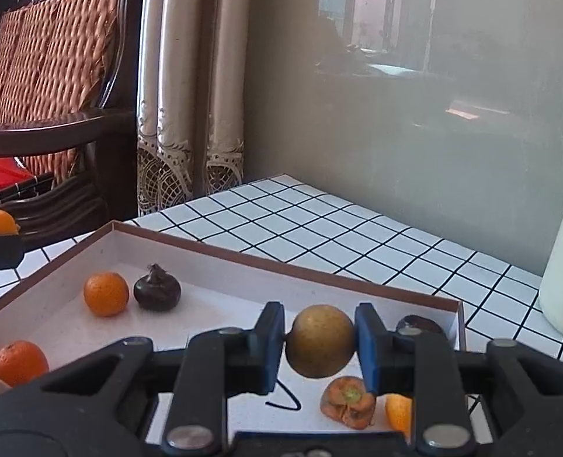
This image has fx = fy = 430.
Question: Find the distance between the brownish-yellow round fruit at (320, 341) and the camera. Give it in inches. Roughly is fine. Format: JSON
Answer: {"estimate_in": 5}

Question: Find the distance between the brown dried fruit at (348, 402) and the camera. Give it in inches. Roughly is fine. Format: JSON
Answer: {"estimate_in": 10}

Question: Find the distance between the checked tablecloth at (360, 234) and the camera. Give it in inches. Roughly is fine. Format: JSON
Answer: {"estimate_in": 21}

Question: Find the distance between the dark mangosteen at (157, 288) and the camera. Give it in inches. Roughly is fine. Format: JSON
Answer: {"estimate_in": 14}

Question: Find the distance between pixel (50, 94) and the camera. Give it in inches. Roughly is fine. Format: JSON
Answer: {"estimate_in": 38}

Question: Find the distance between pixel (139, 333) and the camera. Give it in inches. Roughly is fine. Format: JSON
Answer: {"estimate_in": 13}

